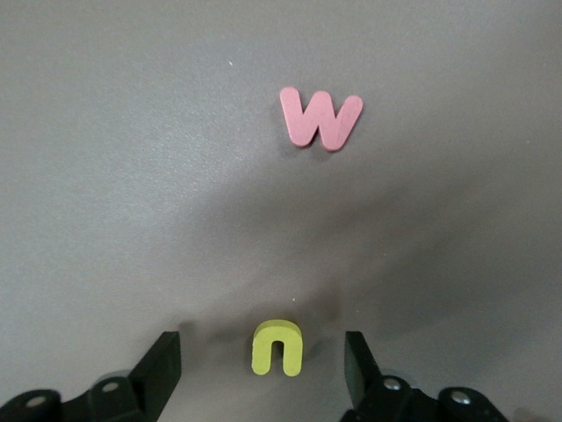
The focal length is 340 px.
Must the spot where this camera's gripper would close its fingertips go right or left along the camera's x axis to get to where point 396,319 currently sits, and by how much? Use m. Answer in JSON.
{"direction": "right", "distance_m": 0.064}

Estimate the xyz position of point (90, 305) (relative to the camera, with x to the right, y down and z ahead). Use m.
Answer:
(-0.090, 0.042, 0.157)

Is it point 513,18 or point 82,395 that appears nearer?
point 82,395

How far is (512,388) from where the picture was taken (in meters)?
0.17

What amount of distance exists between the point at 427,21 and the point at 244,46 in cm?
8.1

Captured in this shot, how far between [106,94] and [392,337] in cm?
17.1

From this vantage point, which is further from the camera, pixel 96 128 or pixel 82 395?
pixel 96 128

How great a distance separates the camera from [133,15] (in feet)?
0.47

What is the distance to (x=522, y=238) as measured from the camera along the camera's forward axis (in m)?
0.16

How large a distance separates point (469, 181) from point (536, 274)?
0.06 meters

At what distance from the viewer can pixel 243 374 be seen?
0.16 meters

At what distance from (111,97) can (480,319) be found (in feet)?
0.65

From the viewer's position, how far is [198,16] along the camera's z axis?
145 mm

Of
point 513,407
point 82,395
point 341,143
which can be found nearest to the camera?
point 82,395

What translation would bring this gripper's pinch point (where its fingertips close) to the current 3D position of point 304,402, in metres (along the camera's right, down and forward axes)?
(0.020, 0.029, 0.001)

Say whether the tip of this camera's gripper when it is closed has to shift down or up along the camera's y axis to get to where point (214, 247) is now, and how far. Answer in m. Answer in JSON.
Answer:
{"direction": "up", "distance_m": 0.047}

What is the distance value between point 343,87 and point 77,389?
18.8cm

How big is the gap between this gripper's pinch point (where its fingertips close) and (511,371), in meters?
0.12

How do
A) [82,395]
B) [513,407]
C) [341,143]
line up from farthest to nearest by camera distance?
[513,407] → [341,143] → [82,395]

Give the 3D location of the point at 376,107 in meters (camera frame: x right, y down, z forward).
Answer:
(0.041, -0.048, 0.151)

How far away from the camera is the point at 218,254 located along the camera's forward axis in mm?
156

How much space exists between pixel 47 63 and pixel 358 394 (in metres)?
0.18

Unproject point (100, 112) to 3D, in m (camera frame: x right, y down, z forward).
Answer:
(-0.081, -0.045, 0.149)

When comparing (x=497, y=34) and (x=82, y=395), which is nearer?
(x=82, y=395)

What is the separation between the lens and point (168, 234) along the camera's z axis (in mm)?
155

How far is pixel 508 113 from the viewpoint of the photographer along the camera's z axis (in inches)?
6.02

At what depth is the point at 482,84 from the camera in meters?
0.15
